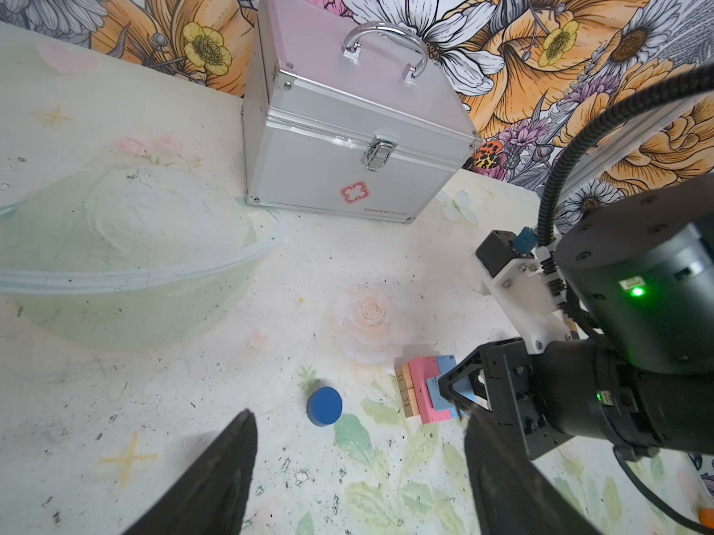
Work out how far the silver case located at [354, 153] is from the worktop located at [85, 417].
approx. 12.1 inches

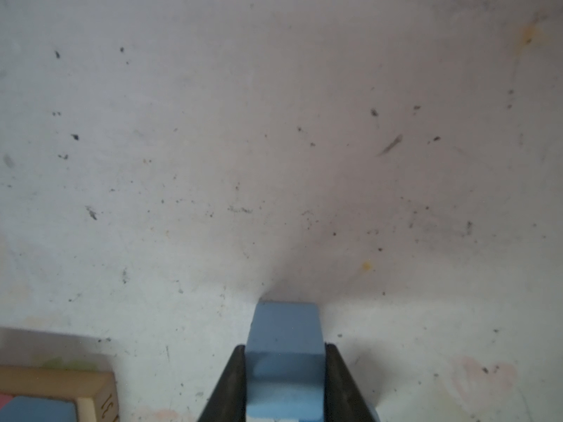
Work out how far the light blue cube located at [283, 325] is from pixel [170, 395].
approx. 3.3 inches

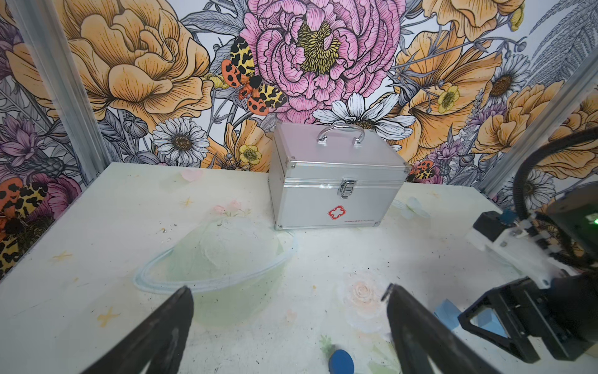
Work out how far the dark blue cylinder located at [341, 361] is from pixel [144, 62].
approx. 23.3 inches

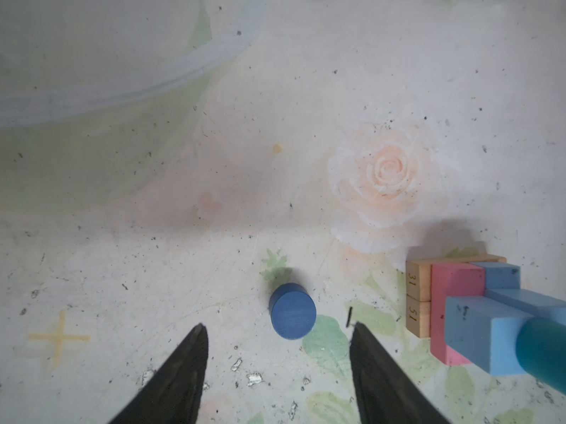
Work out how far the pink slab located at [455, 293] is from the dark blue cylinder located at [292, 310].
approx. 4.3 inches

